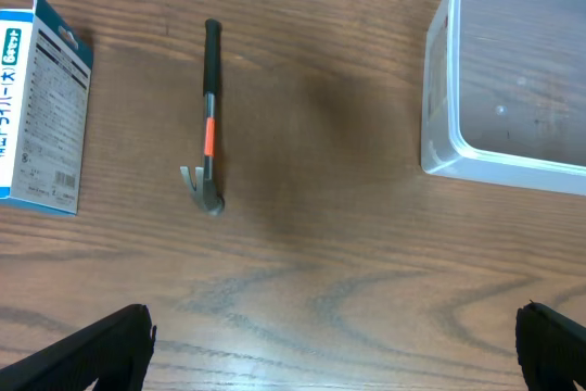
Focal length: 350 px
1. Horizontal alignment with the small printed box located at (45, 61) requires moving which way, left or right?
left
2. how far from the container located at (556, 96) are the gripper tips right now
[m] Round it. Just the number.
0.40
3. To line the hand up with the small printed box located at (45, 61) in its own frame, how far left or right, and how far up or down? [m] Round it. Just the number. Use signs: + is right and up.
(-0.22, 0.05)
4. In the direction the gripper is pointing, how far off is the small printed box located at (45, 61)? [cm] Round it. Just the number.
20
